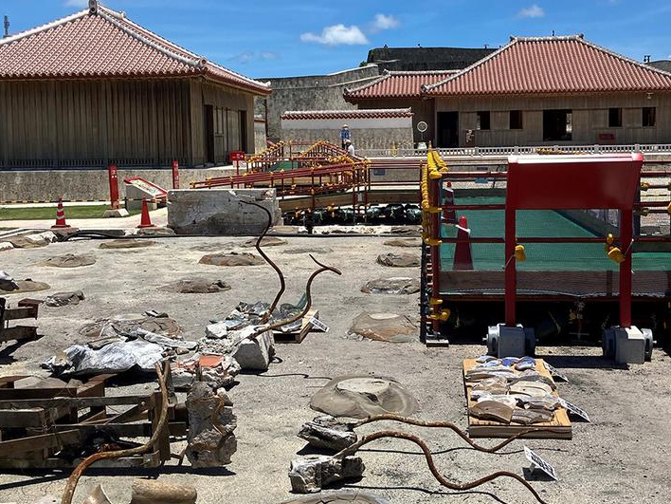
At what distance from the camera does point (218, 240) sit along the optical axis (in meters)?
17.7

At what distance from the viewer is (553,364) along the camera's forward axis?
7822mm

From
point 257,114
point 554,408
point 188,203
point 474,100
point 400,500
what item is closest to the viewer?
point 400,500

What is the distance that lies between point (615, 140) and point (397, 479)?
34246 mm

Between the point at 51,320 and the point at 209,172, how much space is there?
18.5 metres

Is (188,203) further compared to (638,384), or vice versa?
(188,203)

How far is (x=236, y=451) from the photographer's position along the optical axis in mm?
5619

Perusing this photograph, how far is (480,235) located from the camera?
11.0 metres

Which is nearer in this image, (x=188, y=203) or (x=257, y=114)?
(x=188, y=203)

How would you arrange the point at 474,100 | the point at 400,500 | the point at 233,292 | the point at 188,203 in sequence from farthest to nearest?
the point at 474,100, the point at 188,203, the point at 233,292, the point at 400,500

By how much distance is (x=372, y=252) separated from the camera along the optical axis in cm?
1573

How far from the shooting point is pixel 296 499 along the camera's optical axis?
4861mm

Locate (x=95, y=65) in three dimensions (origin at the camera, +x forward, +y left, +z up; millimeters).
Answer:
(27740, 7747, 6024)

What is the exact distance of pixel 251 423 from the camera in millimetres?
6302

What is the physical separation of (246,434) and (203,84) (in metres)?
24.6

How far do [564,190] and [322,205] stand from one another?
12848 millimetres

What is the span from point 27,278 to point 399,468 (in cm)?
927

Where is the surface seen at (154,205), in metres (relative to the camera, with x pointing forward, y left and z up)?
(24.52, 5.17, 1.33)

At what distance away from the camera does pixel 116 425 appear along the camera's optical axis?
5.50 meters

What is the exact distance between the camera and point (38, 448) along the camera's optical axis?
525 centimetres

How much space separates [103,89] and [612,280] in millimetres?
22976

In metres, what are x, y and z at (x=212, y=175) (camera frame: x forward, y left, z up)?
(28.08, 4.01, 2.51)

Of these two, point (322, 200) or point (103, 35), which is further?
point (103, 35)
